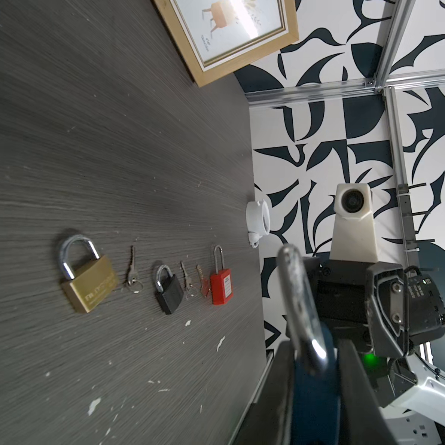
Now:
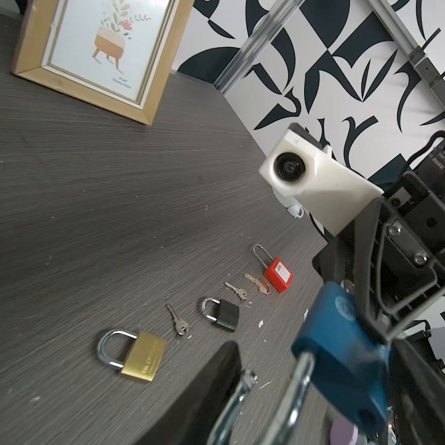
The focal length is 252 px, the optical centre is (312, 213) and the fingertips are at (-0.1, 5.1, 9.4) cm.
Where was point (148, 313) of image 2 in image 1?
[115, 241]
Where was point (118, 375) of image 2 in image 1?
[60, 285]
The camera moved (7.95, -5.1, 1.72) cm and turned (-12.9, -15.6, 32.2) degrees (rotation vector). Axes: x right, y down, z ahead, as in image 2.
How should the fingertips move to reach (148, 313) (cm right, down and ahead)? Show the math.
Match in image 1: (115, 241)
Lens distortion: small
Without the rotation = (115, 241) rotated by (12.9, 15.6, -32.2) degrees = (232, 254)
Disparity in x = 232 − 148 = 84 px
Pixels from centre = 232 − 312 = -80 px
Depth = (focal length × move right − pixels from centre × move ahead) / disparity = (252 × 7.95 − (-80) × 1.72) / 84 = (2003.4 − (-137.6)) / 84 = 2141 / 84 = 25.5 cm
Right of the camera ≈ -16.8 cm
Down from the camera ≈ 9.5 cm
From the fingertips = (right, down, depth) − fingertips = (-16.8, 9.5, 25.5) − (-0.1, 5.1, 9.4) = (-16.7, 4.4, 16.1) cm
Between the fingers? no
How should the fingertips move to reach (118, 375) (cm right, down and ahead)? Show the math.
Match in image 1: (60, 285)
Lens distortion: small
Without the rotation = (60, 285) rotated by (12.9, 15.6, -32.2) degrees = (222, 300)
Disparity in x = 222 − 118 = 104 px
Pixels from centre = 222 − 312 = -90 px
Depth = (focal length × move right − pixels from centre × move ahead) / disparity = (252 × 7.95 − (-90) × 1.72) / 104 = (2003.4 − (-154.8)) / 104 = 2158.2 / 104 = 20.8 cm
Right of the camera ≈ -16.1 cm
Down from the camera ≈ 12.6 cm
From the fingertips = (right, down, depth) − fingertips = (-16.1, 12.6, 20.8) − (-0.1, 5.1, 9.4) = (-16.0, 7.5, 11.4) cm
Between the fingers? no
